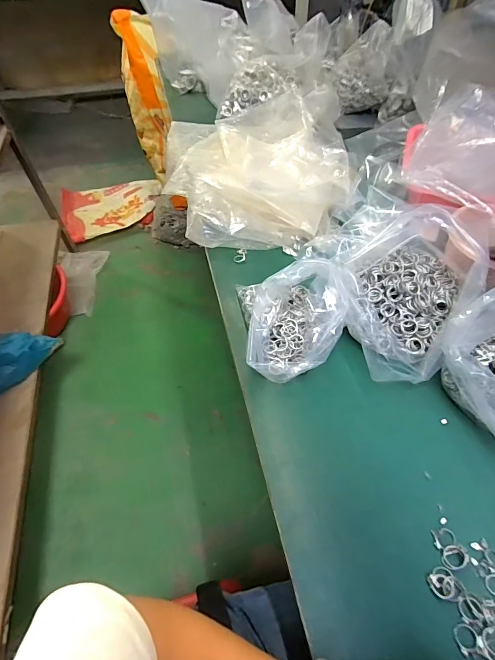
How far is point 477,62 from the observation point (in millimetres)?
684

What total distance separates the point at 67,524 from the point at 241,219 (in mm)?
975

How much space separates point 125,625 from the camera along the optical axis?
0.669 ft

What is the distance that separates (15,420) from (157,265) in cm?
81.7

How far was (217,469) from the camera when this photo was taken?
3.630ft

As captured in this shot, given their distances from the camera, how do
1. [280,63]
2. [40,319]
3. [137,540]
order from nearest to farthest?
[280,63] < [137,540] < [40,319]

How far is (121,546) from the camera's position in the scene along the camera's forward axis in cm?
100.2

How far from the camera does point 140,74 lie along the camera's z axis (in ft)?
4.193

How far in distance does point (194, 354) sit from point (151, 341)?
0.607 ft

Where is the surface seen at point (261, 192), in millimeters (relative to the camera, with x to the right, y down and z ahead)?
(24, -237, 634)

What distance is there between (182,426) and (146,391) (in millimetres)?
199

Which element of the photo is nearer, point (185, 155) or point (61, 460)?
point (185, 155)

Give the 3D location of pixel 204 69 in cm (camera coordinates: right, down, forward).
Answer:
(-12.1, -73.4, 103.2)

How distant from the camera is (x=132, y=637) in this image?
201 millimetres

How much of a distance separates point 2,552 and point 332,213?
101.6cm

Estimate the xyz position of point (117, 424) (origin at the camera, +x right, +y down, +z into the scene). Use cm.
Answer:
(-42.9, 31.2, 121.2)

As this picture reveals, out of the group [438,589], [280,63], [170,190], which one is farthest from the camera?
[280,63]

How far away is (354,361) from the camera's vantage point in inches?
20.31

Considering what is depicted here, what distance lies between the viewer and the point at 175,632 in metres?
0.265

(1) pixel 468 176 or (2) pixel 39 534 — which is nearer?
(1) pixel 468 176

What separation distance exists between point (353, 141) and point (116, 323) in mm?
1053

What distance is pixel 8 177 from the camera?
210.0 centimetres

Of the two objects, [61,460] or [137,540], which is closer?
[137,540]
